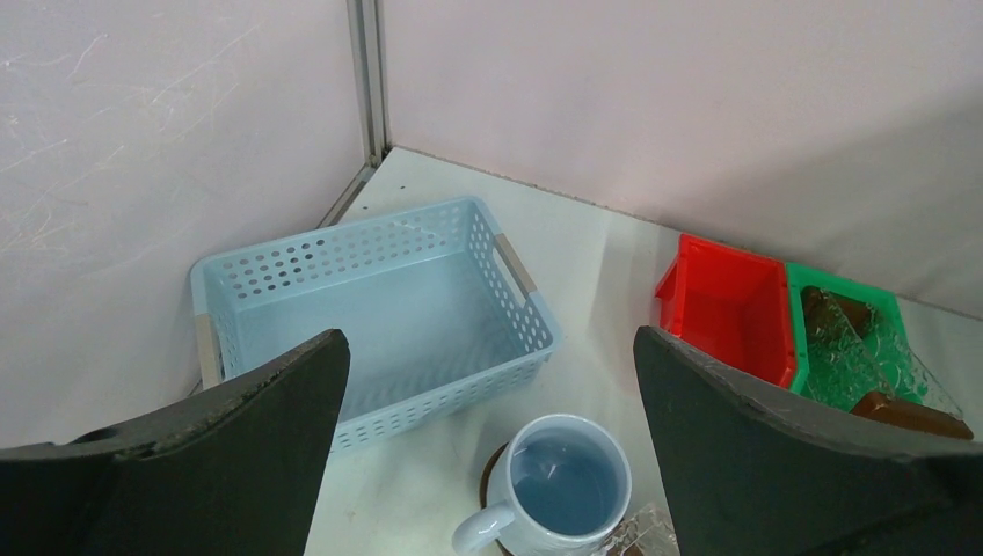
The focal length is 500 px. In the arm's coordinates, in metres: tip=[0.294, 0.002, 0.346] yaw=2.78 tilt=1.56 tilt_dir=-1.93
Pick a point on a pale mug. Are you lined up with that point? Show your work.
Pale mug: at (561, 474)
Where the gripper would land if lowered straight down: (453, 536)
Offset right in the image ~ 0.092 m
Offset up in the image ~ 0.063 m
Image right, in the arm's axes = (cos(yaw), sin(yaw)) = (cos(2.78), sin(2.78)) = (-0.935, 0.354)
Image up, in the arm's axes = (-sin(yaw), cos(yaw)) = (-0.354, -0.935)
Move = offset right * image right + offset up * image up = 0.092 * (-0.935, 0.354) + 0.063 * (-0.354, -0.935) = (-0.108, -0.026) m
Target = tip + move = (0.294, 0.002) + (-0.108, -0.026) = (0.186, -0.024) m
Distance to move = sqrt((-0.108)**2 + (-0.026)**2) = 0.111 m
Lined up (within 0.02 m)? 0.111 >= 0.02, so no
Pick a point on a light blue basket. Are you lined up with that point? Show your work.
Light blue basket: at (394, 278)
Where the gripper would land if lowered straight down: (453, 536)
Offset right in the image ~ -0.079 m
Offset up in the image ~ 0.288 m
Image right, in the arm's axes = (cos(yaw), sin(yaw)) = (cos(2.78), sin(2.78)) = (-0.935, 0.354)
Image up, in the arm's axes = (-sin(yaw), cos(yaw)) = (-0.354, -0.935)
Move = offset right * image right + offset up * image up = -0.079 * (-0.935, 0.354) + 0.288 * (-0.354, -0.935) = (-0.028, -0.297) m
Target = tip + move = (0.294, 0.002) + (-0.028, -0.297) = (0.266, -0.295) m
Distance to move = sqrt((-0.028)**2 + (-0.297)**2) = 0.298 m
Lined up (within 0.02 m)? 0.298 >= 0.02, so no
